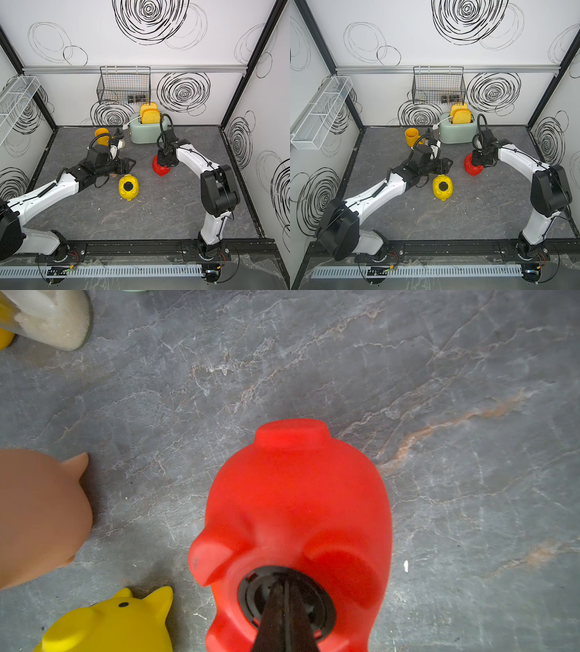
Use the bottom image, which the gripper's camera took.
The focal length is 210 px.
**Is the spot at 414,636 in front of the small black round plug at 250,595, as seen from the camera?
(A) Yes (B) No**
(B)

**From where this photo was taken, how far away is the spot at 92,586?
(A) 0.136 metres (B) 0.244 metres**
(B)

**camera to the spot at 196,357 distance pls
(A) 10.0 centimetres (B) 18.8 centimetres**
(B)

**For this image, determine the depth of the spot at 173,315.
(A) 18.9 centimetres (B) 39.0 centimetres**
(A)

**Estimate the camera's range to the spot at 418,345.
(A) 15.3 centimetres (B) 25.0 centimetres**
(A)

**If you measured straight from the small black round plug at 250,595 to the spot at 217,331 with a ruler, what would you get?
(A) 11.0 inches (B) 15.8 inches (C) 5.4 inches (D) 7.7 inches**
(D)

